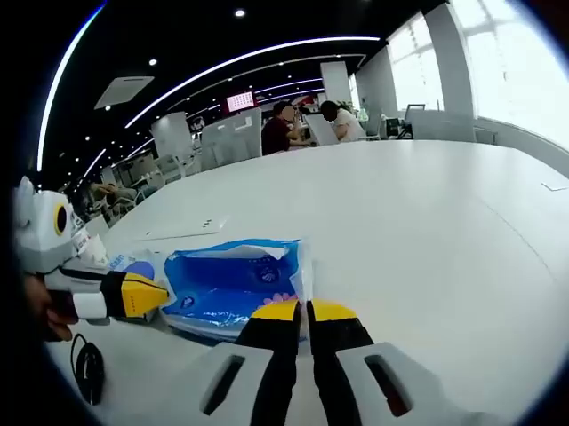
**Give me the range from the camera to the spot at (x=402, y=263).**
170 millimetres

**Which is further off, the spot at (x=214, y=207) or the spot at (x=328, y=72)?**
the spot at (x=328, y=72)

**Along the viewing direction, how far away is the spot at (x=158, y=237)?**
320 millimetres

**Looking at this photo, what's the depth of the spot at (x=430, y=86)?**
1888 millimetres

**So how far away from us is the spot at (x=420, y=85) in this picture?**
2153 millimetres

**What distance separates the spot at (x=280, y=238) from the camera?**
248 millimetres

